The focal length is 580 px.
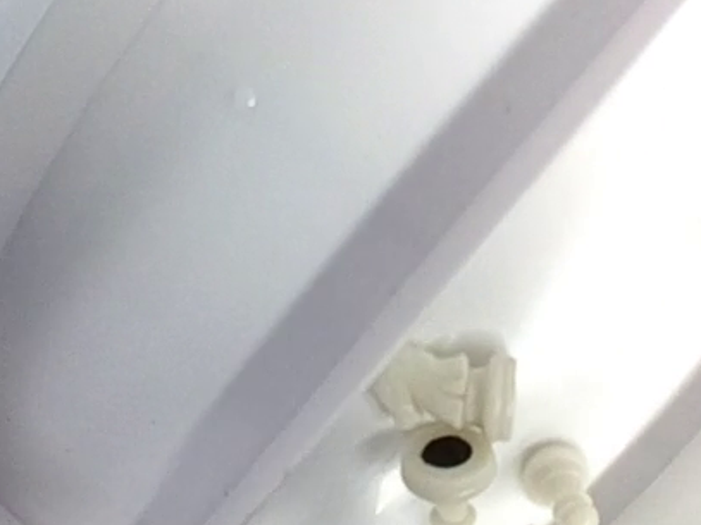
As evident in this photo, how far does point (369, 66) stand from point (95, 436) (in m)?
0.106

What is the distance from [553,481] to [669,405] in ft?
0.108

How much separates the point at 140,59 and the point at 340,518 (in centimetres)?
11.2

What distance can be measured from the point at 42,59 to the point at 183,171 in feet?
0.150

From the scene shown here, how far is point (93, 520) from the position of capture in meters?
0.133

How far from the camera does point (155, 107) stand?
11.5 cm

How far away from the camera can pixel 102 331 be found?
4.88 inches

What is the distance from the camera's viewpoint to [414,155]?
113mm

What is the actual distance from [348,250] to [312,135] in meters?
0.024

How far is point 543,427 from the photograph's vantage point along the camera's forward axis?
0.119 m

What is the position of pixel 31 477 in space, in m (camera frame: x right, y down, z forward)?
(-0.087, 0.056, 0.133)

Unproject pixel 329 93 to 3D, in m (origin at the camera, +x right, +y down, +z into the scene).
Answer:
(-0.004, -0.033, 0.112)

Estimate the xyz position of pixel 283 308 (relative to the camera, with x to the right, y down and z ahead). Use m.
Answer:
(-0.014, 0.010, 0.120)

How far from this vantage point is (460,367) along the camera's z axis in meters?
0.112

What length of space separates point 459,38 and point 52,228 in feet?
0.319

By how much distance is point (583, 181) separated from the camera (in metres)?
0.110

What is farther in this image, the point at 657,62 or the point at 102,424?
the point at 102,424

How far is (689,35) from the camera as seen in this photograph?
0.103 metres

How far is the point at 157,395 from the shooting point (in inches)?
4.93
